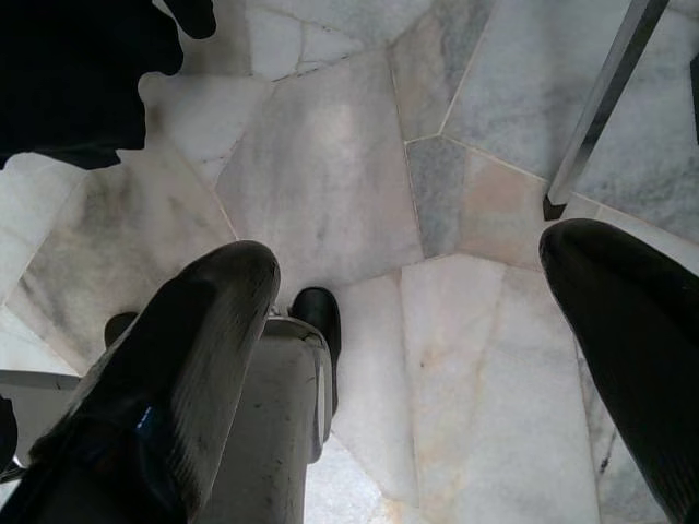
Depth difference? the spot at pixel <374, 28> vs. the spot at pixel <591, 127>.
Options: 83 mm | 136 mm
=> 83 mm
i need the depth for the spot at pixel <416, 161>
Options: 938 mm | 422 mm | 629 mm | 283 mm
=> 629 mm
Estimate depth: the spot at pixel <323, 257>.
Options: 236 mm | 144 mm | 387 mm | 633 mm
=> 633 mm
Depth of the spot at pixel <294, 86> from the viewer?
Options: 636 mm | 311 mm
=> 636 mm
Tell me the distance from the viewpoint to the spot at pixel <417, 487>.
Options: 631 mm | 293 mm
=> 631 mm
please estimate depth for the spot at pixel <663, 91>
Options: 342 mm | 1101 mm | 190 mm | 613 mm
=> 613 mm
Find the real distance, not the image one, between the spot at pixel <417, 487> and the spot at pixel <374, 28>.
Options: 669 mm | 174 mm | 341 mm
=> 669 mm
